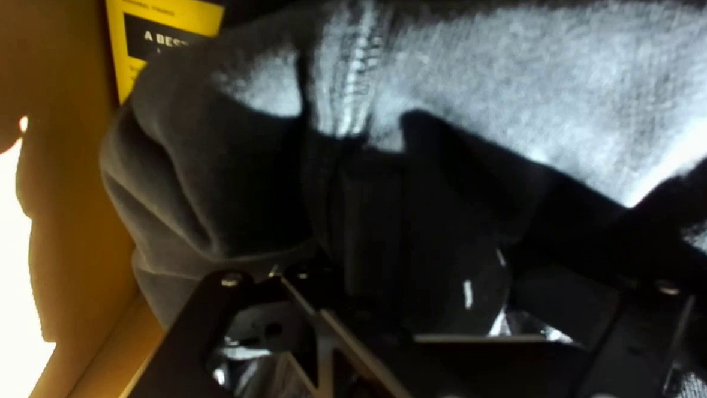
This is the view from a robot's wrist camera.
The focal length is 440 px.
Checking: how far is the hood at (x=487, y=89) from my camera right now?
~4.1 in.
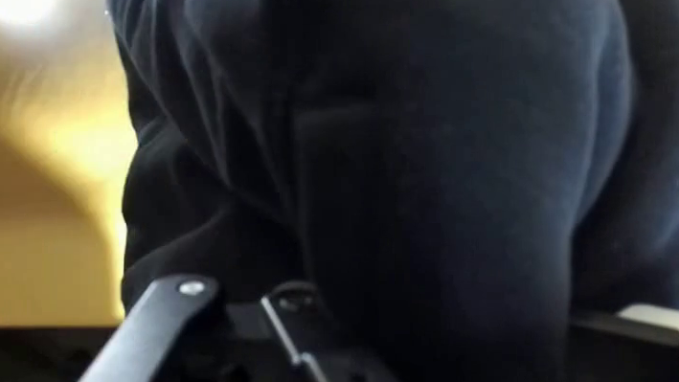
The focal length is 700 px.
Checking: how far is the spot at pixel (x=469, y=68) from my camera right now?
~4.1 in.
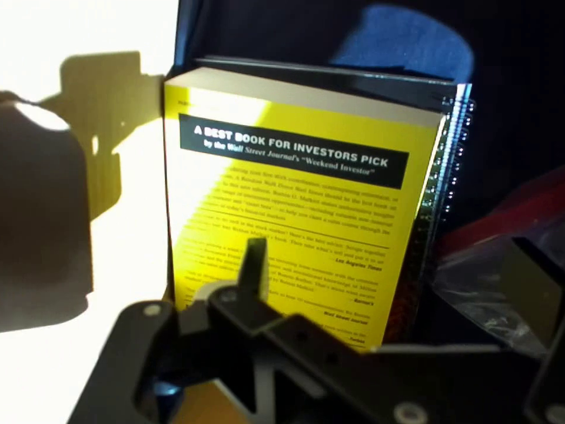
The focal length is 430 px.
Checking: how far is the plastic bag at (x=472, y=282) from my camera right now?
~10.3 in.
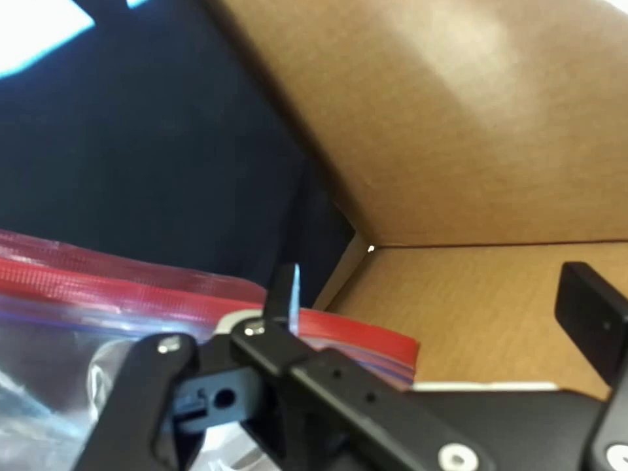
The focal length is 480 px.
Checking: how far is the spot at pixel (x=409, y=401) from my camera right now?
~3.3 in.
